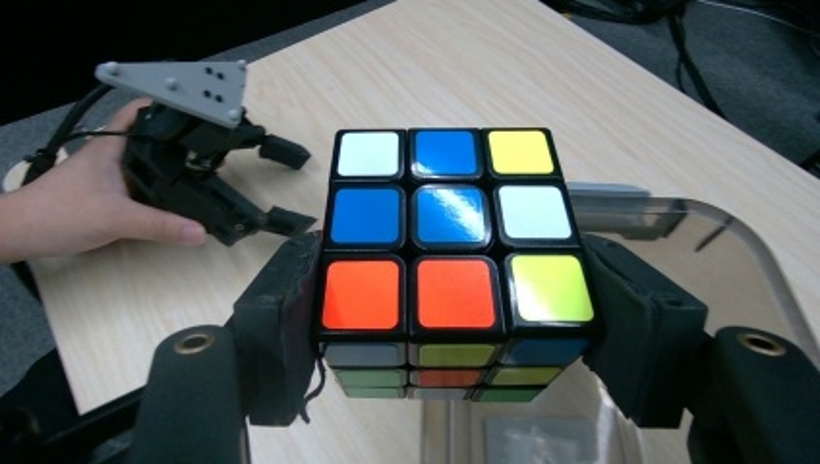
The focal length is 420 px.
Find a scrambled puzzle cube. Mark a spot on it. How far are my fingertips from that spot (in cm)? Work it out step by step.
Where the fingertips would meet: pixel (442, 256), depth ≈ 11.2 cm
Scrambled puzzle cube: pixel (457, 319), depth ≈ 8.0 cm
Ahead = object depth - fingertip depth = 8.0 - 11.2 = -3.2 cm
Right of the fingertips ≈ 0.0 cm
Down from the fingertips ≈ 1.0 cm
Distance = √(ahead² + right² + down²) = √((-3.2)² + 0.0² + 1.0²) = 3.4 cm
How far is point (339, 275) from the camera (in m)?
0.085
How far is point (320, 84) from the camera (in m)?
0.448
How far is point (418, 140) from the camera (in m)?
0.110
